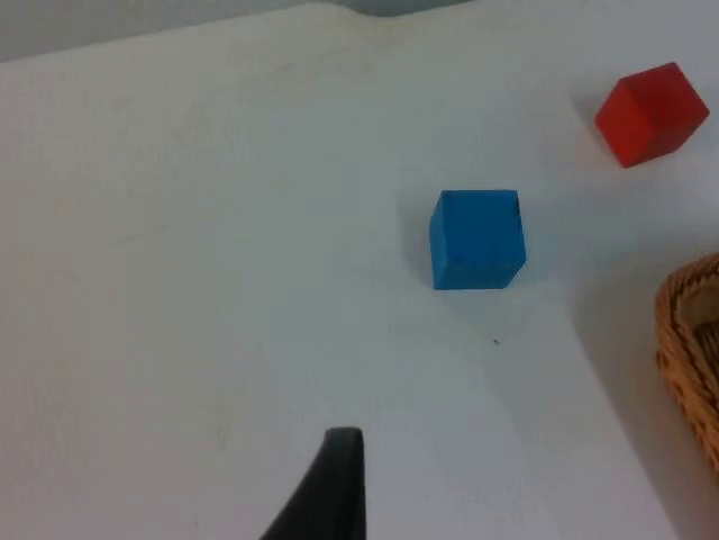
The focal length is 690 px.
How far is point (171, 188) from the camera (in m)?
0.47
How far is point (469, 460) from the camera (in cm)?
41.6
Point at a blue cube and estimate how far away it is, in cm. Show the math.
Position in the image: (478, 236)
Opposite edges: (478, 190), (478, 289)
Span in pixels = 289 - 190 = 99 px
Actual span ≈ 6.5 cm
Depth = focal length * actual span / span in pixels = 690 * 6.5 / 99 = 45.3 cm
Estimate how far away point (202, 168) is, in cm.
48.0
